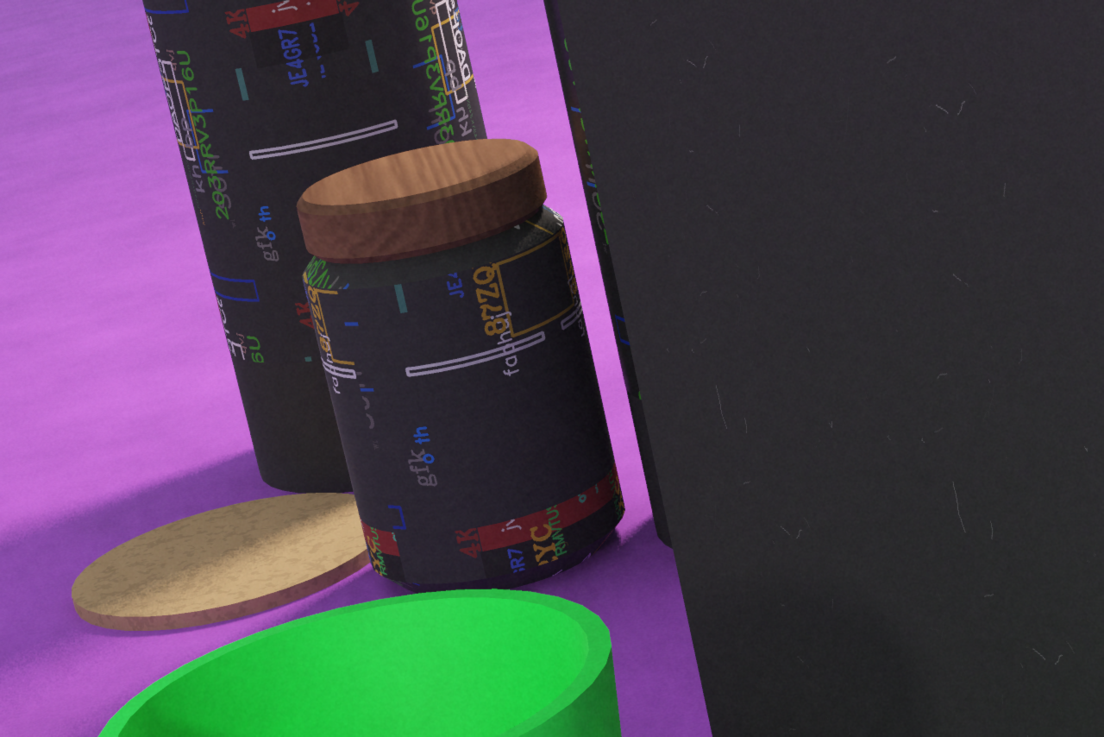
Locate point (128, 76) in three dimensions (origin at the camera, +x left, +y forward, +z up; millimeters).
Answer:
(247, 1749, 171)

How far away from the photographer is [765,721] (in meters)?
0.54

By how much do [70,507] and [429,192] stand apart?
23.2cm

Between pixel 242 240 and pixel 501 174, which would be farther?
pixel 242 240

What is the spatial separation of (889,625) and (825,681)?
0.113ft

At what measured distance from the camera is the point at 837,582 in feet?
1.62

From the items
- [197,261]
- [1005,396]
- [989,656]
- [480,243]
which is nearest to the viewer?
[1005,396]

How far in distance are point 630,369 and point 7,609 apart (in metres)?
0.20

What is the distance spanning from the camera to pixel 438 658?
0.42 meters

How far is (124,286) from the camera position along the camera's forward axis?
1192 mm

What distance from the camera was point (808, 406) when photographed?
482mm

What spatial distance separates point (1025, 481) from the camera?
1.380 ft

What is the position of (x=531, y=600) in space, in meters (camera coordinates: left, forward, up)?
(0.003, 0.415, -0.032)

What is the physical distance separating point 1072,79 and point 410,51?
471mm

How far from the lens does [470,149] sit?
761mm

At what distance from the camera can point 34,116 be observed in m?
1.68

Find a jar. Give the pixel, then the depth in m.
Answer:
(460, 367), 0.728 m

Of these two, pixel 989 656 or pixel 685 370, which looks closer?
pixel 989 656
